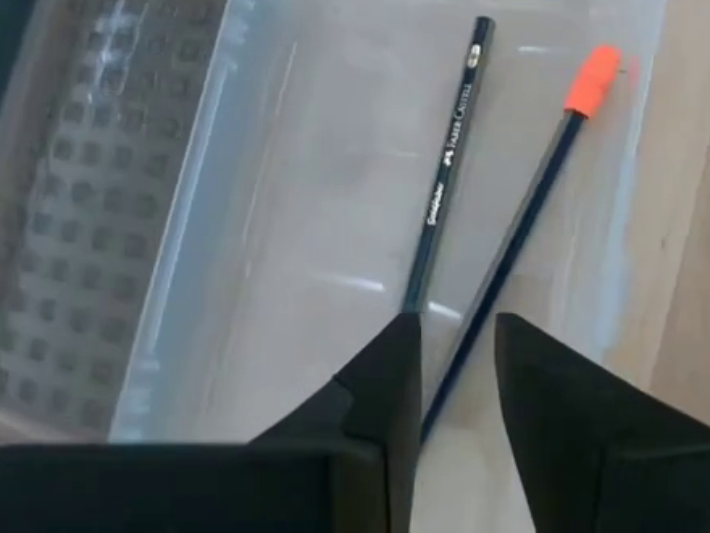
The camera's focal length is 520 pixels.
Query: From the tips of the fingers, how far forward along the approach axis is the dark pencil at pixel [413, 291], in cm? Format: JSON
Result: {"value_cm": 6.3}
